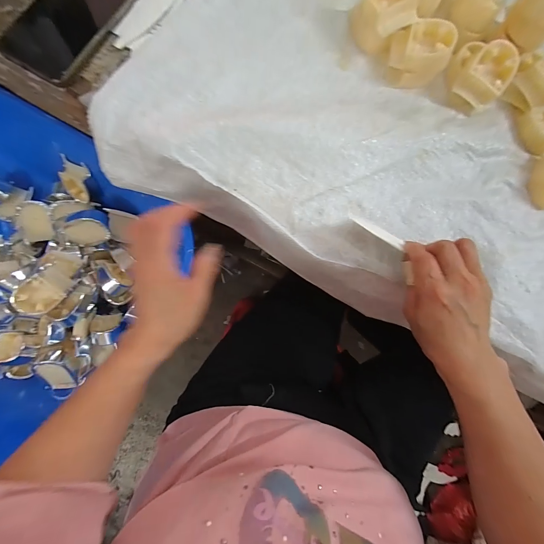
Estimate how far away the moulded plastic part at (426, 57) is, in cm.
30.7
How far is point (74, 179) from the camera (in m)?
0.431
